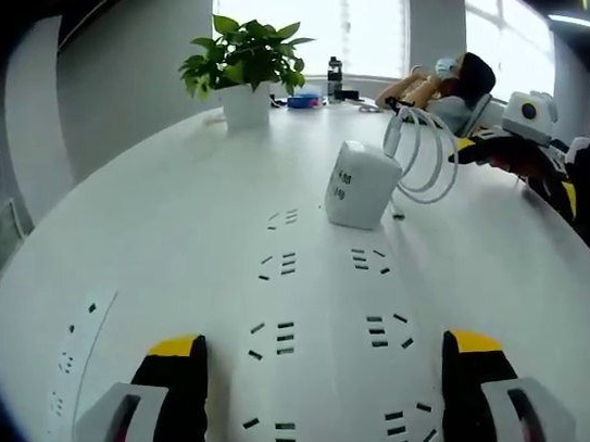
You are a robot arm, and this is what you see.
- Determine whether the power strip @ (327, 316) is positioned farther from the camera than the charger @ (360, 184).
a. Yes b. No
- b. No
- Determine whether the surface at (183, 281) is positioned farther from the camera than the surface at (466, 299).
a. Yes b. No
- a. Yes
- Determine whether the surface at (412, 221) is positioned farther from the camera than the surface at (453, 341).
a. Yes b. No
- a. Yes
- Determine whether the surface at (372, 149) is positioned farther from the camera than the surface at (152, 257).
a. Yes b. No
- b. No
- Estimate how far from the lens the surface at (143, 253) is.
a. 1055 mm b. 595 mm c. 189 mm d. 335 mm
- c. 189 mm
